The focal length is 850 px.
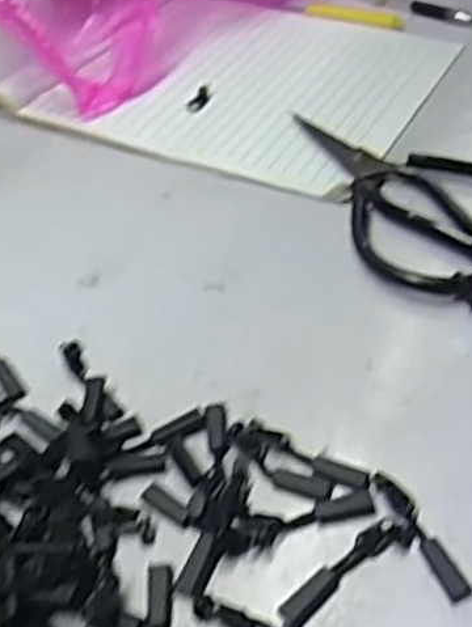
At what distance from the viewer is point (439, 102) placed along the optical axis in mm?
512

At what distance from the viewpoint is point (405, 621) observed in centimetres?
30.5

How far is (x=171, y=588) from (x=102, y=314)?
15.9 centimetres

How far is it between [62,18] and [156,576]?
0.396m

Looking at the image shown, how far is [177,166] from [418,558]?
0.281 meters

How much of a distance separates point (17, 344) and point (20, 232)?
0.089 m

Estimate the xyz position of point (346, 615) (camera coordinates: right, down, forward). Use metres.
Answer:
(0.040, 0.108, 0.311)

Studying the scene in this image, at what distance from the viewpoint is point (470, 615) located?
0.302m

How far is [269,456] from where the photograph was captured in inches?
14.19

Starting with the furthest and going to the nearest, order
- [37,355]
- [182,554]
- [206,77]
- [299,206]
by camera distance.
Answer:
1. [206,77]
2. [299,206]
3. [37,355]
4. [182,554]

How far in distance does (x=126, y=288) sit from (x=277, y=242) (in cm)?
8.5

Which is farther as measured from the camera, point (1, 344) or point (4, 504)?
point (1, 344)

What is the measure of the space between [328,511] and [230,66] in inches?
13.98

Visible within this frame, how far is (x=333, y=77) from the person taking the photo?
1.839 ft

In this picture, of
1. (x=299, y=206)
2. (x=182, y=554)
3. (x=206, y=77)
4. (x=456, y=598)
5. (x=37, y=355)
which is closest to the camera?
(x=456, y=598)

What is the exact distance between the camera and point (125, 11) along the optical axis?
1.890 ft

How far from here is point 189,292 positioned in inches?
17.35

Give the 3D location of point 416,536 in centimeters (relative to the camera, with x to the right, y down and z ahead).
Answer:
(6.9, 8.4, 32.4)

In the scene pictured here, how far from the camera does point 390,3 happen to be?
62.0cm

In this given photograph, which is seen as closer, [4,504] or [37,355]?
[4,504]

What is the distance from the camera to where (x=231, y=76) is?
0.575m

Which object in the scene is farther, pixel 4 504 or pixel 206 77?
pixel 206 77

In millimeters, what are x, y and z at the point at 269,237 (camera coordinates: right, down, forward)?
(19, -42, 467)
